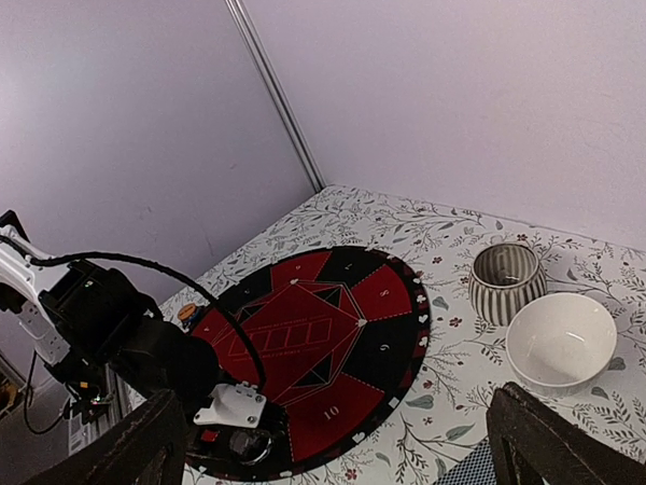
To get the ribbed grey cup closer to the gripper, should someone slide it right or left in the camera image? Left
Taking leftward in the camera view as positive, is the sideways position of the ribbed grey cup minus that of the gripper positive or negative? Negative
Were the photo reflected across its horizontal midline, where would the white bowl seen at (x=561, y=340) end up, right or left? Right
